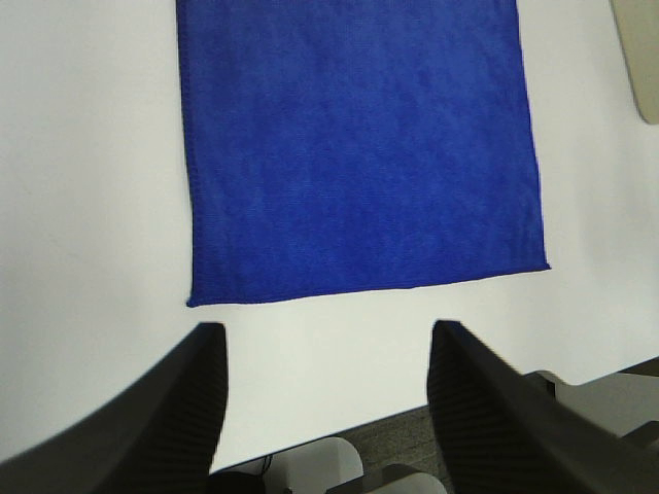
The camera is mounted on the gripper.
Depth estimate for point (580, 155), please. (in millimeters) About 532 millimeters.
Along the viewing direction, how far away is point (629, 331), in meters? About 0.554 meters.
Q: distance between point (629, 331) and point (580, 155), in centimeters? About 19.9 centimeters.
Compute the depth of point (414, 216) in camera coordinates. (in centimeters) About 38.3 centimeters.
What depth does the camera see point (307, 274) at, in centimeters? About 32.2 centimeters.
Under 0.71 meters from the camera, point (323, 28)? Yep.
